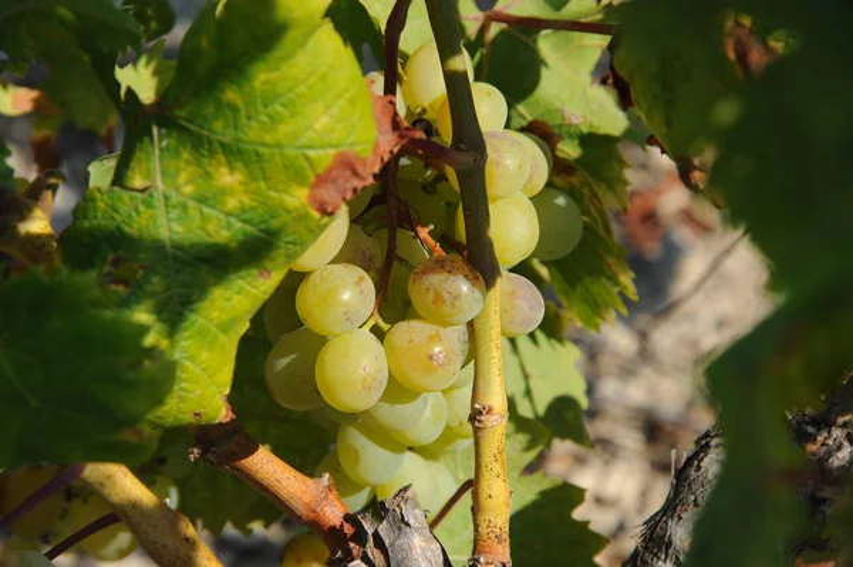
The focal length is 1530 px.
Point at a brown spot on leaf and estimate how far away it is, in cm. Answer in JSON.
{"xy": [357, 165], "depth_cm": 31.3}
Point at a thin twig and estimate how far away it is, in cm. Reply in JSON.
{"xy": [451, 503], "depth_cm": 39.7}
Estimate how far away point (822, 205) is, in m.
0.223
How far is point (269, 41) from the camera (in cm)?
30.8
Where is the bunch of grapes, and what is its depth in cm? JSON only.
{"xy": [418, 307], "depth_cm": 34.9}
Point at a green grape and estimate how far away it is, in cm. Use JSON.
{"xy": [509, 228], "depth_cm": 36.6}
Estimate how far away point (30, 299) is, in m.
0.311
